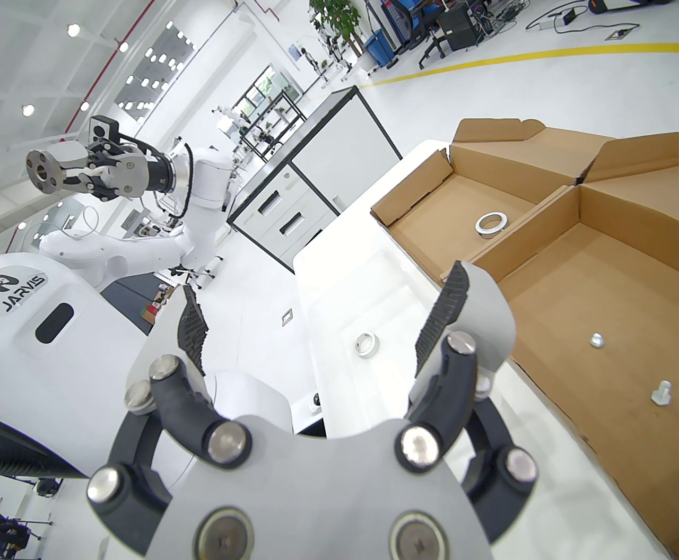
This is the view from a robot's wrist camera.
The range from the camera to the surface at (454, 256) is 17.7 inches.
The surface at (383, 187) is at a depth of 30.4 inches.
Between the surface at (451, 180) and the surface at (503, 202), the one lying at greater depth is the surface at (451, 180).
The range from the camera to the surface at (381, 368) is 16.7 inches.
